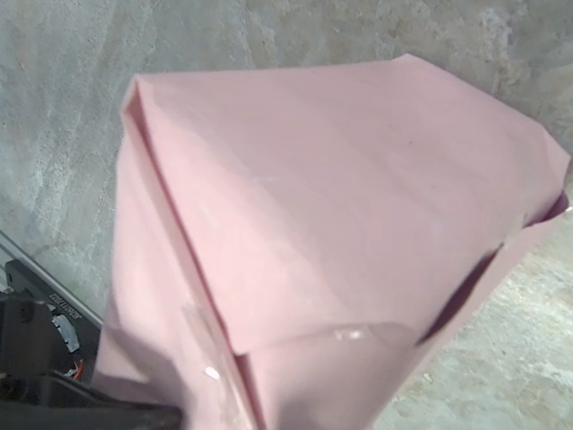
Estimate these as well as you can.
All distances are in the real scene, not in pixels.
How far is the spot at pixel column 136, row 239 away from the spot at pixel column 400, row 404? 194 millimeters.
What distance separates the spot at pixel column 229, row 302 from the spot at pixel column 149, row 362? 51 millimeters.
Estimate how far from the lens the spot at pixel column 295, row 320 is. 88 millimeters.
